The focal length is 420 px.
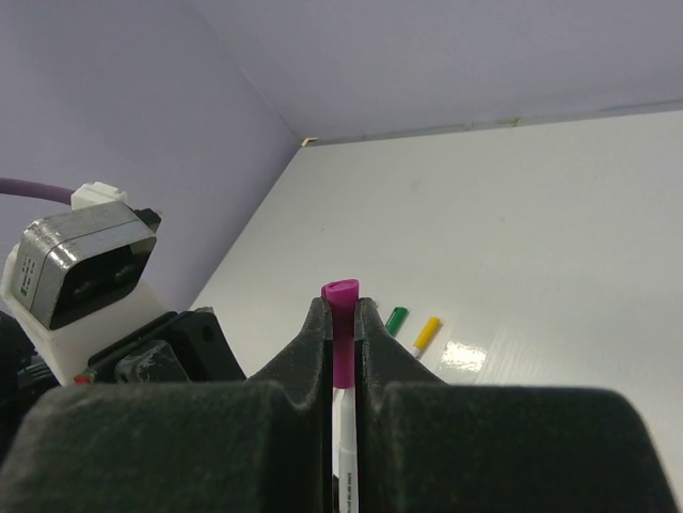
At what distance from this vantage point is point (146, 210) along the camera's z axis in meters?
0.180

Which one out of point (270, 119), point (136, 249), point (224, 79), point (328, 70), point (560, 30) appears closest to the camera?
point (136, 249)

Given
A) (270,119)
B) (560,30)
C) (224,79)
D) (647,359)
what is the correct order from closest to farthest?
(647,359), (560,30), (224,79), (270,119)

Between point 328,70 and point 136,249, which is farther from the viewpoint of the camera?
point 328,70

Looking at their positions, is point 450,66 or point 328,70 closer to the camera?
point 450,66

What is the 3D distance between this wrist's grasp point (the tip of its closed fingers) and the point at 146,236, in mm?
86

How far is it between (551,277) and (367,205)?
0.327 meters

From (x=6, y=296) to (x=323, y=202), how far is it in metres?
0.629

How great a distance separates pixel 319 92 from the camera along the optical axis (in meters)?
0.816

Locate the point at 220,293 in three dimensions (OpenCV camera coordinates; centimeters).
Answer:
(-24.0, 5.8, 78.4)

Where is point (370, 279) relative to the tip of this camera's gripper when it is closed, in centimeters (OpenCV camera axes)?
(3.3, 0.9, 44.4)

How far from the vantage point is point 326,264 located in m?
0.665

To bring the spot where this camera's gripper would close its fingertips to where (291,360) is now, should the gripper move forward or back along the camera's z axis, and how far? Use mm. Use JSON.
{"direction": "back", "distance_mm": 60}

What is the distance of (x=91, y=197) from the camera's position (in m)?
0.179

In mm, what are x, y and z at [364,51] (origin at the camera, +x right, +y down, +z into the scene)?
(26, -342, 678)

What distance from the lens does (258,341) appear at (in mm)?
647

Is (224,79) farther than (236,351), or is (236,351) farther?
(224,79)

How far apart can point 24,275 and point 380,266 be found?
0.474 metres

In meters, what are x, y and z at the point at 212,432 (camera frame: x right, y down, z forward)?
(-0.011, 0.013, 0.032)

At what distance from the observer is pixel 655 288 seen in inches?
15.23

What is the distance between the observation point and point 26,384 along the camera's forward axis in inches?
7.90

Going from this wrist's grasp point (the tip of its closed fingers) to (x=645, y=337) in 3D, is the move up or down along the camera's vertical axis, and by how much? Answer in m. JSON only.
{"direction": "down", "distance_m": 0.051}

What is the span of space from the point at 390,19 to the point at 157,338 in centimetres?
58.6

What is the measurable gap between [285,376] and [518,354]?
15.48 inches

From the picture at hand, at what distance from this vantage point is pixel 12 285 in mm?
159

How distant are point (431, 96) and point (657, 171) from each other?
0.357 meters

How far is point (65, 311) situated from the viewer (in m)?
0.158
